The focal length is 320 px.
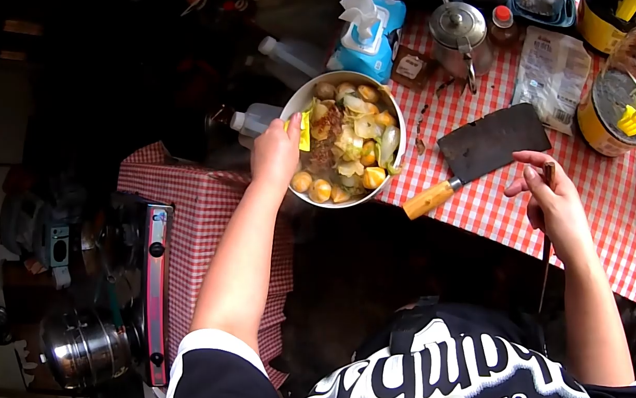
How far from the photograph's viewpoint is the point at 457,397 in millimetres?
188

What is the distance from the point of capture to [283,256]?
1.284 meters

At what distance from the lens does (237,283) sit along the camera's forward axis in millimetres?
336

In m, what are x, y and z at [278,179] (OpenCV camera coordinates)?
(-0.051, -0.026, 0.415)

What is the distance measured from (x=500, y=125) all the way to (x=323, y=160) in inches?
11.35

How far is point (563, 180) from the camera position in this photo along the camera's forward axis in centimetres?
26.6

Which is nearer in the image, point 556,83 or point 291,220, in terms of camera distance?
point 556,83

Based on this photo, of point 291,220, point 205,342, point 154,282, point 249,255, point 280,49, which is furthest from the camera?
point 291,220

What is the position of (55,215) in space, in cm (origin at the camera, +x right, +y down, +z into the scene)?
(-273.0, 4.4, 248.0)

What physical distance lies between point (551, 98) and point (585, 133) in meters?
0.076

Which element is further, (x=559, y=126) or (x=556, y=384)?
(x=559, y=126)

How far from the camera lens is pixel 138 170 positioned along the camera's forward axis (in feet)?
3.618

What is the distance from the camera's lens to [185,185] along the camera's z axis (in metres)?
0.951

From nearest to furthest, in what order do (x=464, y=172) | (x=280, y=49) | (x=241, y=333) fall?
1. (x=241, y=333)
2. (x=464, y=172)
3. (x=280, y=49)

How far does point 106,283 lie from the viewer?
0.857 metres

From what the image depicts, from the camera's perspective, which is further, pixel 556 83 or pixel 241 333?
pixel 556 83

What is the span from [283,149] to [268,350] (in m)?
1.121

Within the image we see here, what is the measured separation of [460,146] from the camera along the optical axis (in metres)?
0.463

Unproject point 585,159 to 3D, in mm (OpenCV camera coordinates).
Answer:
(415, -81, 366)

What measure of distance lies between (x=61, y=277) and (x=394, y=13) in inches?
133.12

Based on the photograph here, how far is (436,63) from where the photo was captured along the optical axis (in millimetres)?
488

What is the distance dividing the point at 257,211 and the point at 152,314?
0.808 m

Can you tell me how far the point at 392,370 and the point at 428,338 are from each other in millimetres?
124
